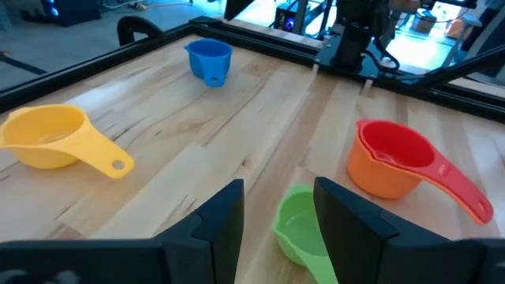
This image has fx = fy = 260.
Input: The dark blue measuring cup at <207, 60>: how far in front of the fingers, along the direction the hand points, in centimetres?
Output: ~33.6 centimetres.
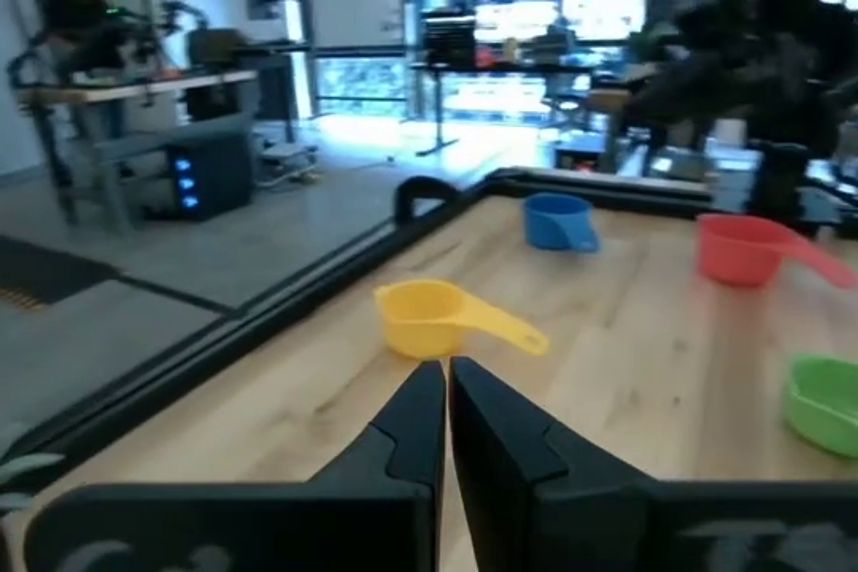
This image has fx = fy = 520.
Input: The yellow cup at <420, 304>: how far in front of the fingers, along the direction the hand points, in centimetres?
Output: ~32.7 centimetres.
